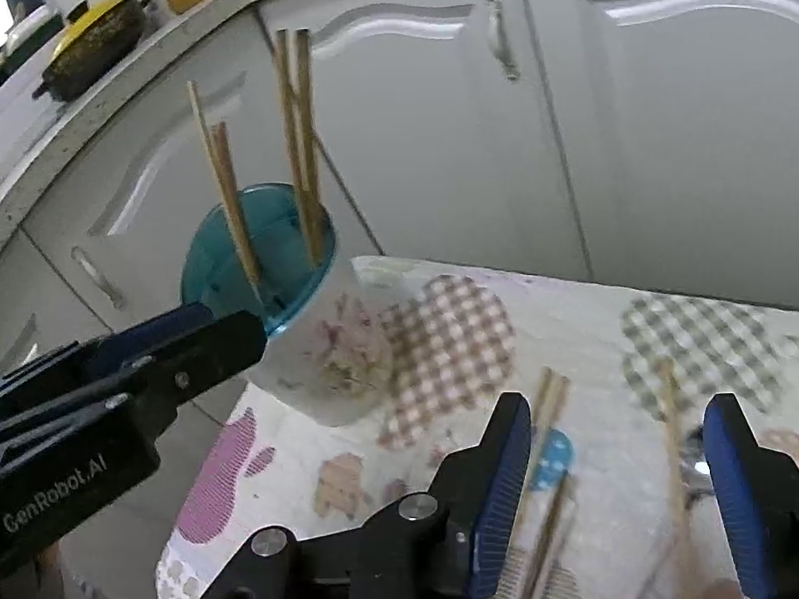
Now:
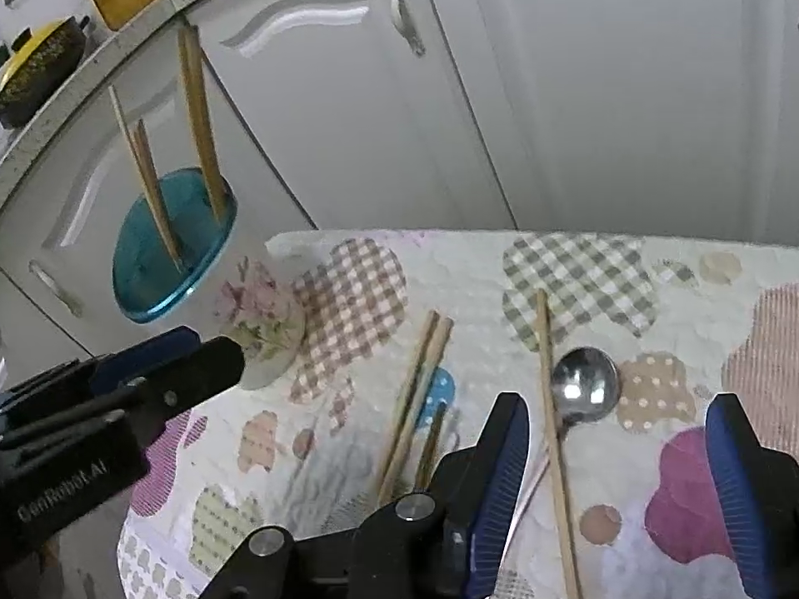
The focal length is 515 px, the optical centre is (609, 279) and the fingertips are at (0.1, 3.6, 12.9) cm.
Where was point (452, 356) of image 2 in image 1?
[569, 418]
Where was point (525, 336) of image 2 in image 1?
[648, 403]
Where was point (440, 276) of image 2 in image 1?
[552, 329]
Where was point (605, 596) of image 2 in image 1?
out of view
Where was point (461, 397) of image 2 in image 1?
[579, 464]
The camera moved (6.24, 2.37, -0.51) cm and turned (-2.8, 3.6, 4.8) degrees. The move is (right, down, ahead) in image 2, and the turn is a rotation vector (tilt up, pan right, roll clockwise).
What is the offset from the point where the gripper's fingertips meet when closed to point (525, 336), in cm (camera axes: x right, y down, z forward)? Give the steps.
In image 1: (648, 403)
Lens distortion: small
Without the rotation = (648, 403) rotated by (2.8, -3.6, -4.8) degrees = (624, 374)
Parallax in x = 624 - 525 = 99 px
Pixels from centre = 624 - 609 = 15 px
Depth = (focal length * move right - pixels from centre * move ahead) / parallax = (515 * 6.24 - 15 * (-0.51)) / 99 = (3213.6 - (-7.65)) / 99 = 3221.25 / 99 = 32.5 cm
Right of the camera = (x - centre x) * depth / focal length = (525 - 609) * 32.5 / 515 = -5.3 cm
Down from the camera = (y - centre y) * depth / focal length = (336 - 279) * 32.5 / 515 = 3.6 cm
From the fingertips = (right, down, depth) - fingertips = (-5.3, 3.6, 32.5) - (0.1, 3.6, 12.9) = (-5.4, 0.0, 19.6) cm
Would closing now pinch that exact spot? no
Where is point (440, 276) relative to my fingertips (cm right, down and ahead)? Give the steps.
In image 1: (552, 329)
Lens distortion: too large to triangulate
Depth: about 35.7 cm
Right of the camera: about -12.2 cm
Down from the camera: about -0.2 cm
From the fingertips = (right, down, depth) - fingertips = (-12.2, -0.2, 35.7) - (0.1, 3.6, 12.9) = (-12.3, -3.8, 22.8) cm
Would closing now pinch that exact spot? no
